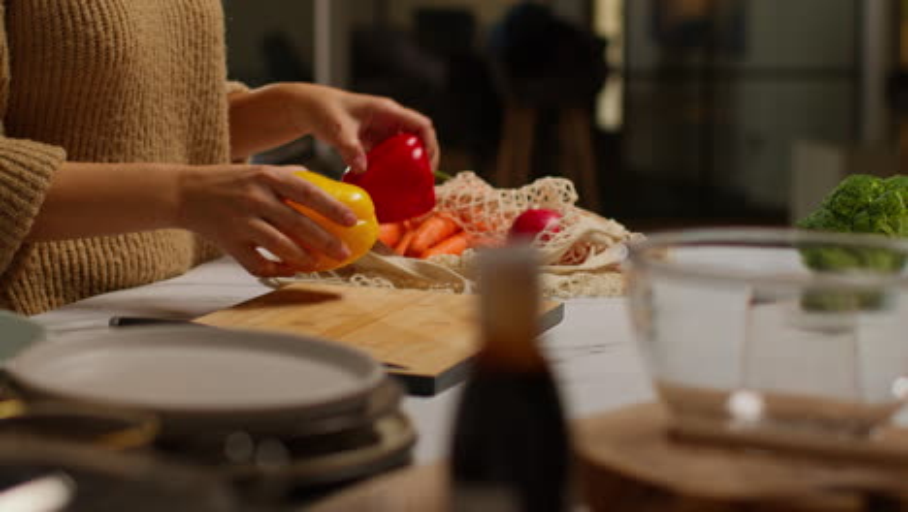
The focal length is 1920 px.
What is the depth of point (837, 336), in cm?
119.9
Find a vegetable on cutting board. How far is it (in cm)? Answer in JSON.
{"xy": [348, 235], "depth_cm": 173.2}
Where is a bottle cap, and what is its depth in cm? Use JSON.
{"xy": [509, 291], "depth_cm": 107.5}
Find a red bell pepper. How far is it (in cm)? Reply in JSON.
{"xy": [396, 179], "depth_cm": 197.7}
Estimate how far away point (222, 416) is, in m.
1.15
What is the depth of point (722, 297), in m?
1.18
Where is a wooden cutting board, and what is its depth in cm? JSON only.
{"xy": [381, 326], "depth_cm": 157.7}
